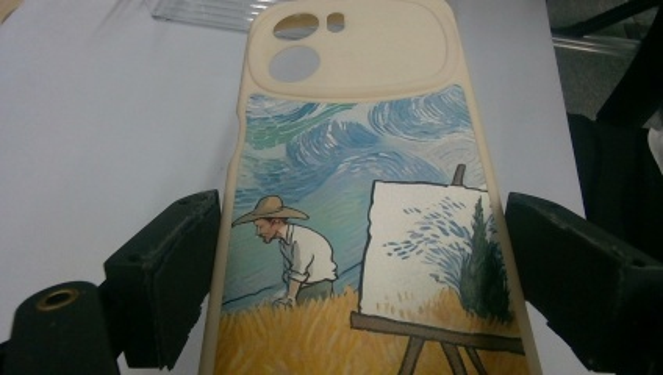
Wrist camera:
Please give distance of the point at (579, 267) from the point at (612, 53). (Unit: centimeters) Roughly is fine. approx 205 centimeters
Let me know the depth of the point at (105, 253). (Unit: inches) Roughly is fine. 9 inches.
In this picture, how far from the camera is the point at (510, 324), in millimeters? 76 millimeters or so.
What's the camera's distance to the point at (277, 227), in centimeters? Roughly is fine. That's 9 centimeters.
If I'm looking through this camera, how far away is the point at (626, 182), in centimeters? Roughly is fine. It's roughly 31 centimeters from the lens.
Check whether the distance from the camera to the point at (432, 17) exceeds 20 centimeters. no
